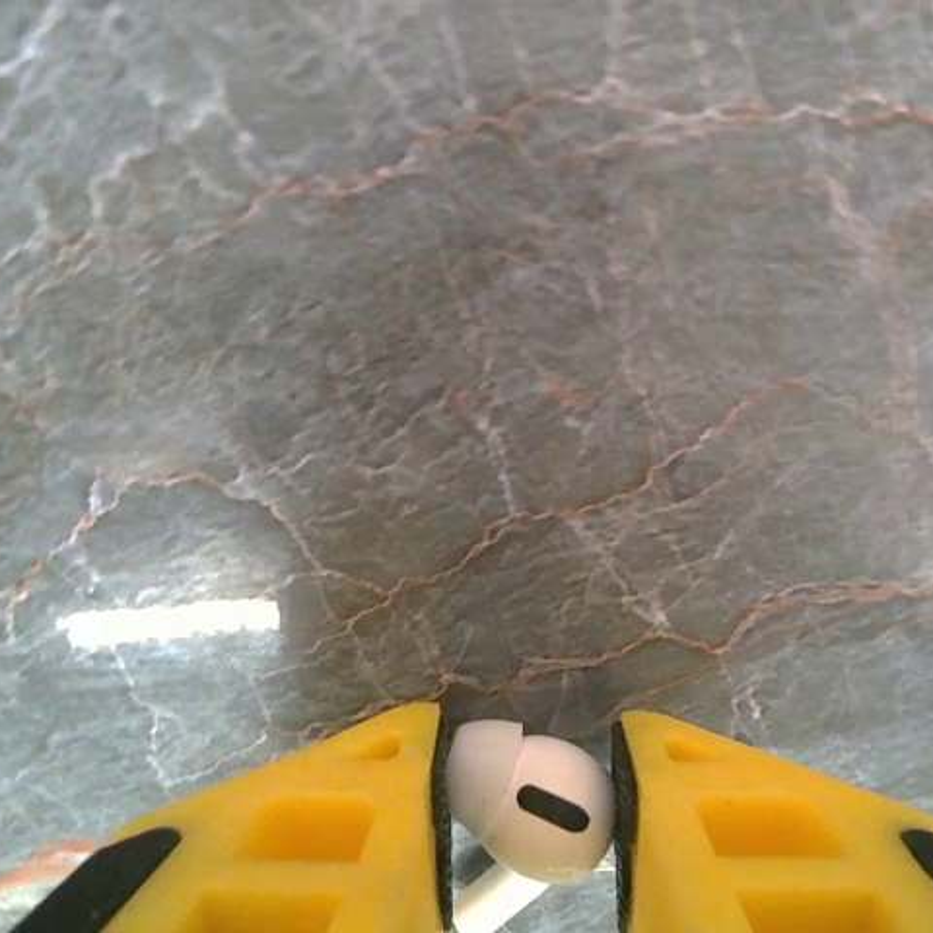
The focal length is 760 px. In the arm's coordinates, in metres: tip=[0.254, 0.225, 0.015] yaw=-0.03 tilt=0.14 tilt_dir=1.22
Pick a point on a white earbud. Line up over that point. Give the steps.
White earbud: pixel (529, 797)
Spot straight below the gripper: (539, 745)
Error right in the picture ≈ -0.001 m
Error up in the picture ≈ 0.001 m
Picture right, in the arm's axes = (cos(yaw), sin(yaw)) = (cos(-0.03), sin(-0.03)) = (1.000, -0.030)
Picture up, in the arm's axes = (-sin(yaw), cos(yaw)) = (0.030, 1.000)
Move = error right × picture right + error up × picture up = -0.001 × (1.000, -0.030) + 0.001 × (0.030, 1.000) = (-0.001, 0.001) m
Goal = tip + move = (0.254, 0.225) + (-0.001, 0.001) = (0.253, 0.226) m
Distance to move = √((-0.001)² + 0.001²) = 0.001 m
Lined up to begin with (within 0.02 m)? 0.001 < 0.02, so yes
